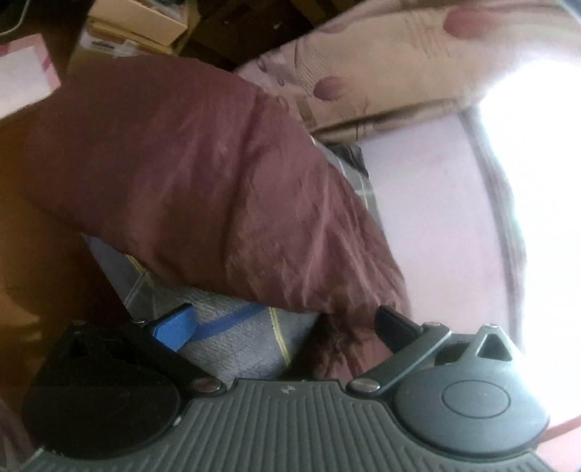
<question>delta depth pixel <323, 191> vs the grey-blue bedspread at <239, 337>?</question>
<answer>Subtracting the depth of the grey-blue bedspread at <239, 337> from that of pixel <323, 191> gives 0.034 m.</answer>
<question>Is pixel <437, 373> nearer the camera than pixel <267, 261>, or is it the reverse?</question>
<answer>Between pixel <437, 373> and pixel <267, 261>, the one closer to the camera is pixel <437, 373>.</answer>
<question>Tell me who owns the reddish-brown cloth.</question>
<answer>Can't tell from the photo.</answer>
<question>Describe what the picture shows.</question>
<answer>A dark gripper is at the bottom edge in front of a crumpled reddish-brown cloth draped over grey-blue fabric with stripes, with a pale patterned cloth and a bright white area behind it.</answer>
